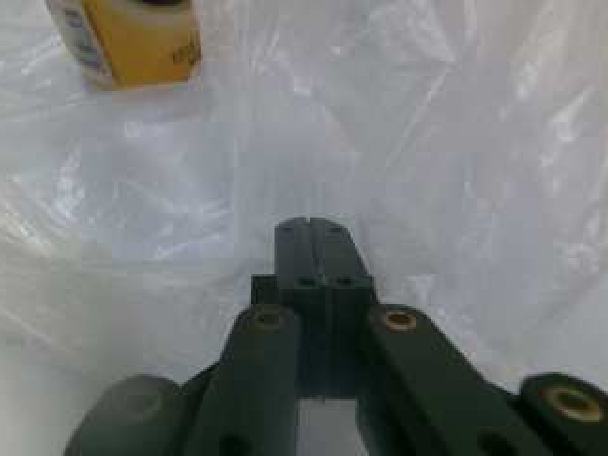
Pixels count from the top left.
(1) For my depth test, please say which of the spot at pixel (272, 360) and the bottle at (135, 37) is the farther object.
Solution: bottle at (135, 37)
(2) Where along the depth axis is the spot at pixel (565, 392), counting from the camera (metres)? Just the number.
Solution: 0.060
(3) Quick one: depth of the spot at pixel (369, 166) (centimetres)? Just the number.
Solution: 13.2
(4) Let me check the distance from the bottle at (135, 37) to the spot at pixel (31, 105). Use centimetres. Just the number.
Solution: 5.4
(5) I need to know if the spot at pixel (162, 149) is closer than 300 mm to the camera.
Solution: Yes.
